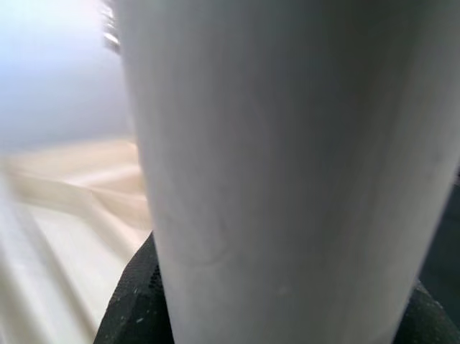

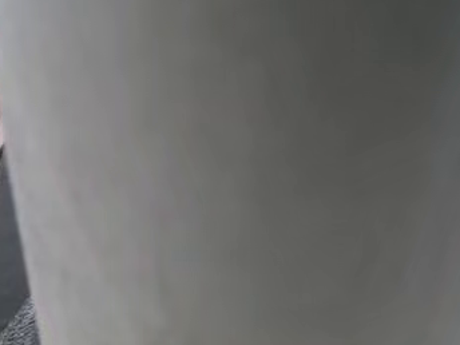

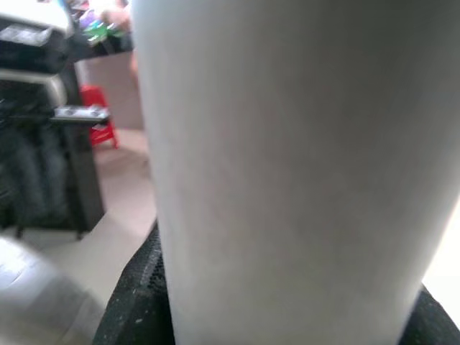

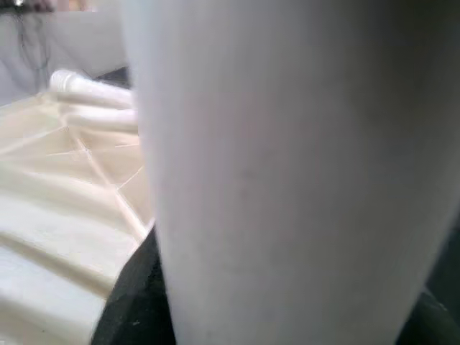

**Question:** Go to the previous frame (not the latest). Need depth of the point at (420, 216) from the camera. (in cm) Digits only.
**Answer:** 5.2

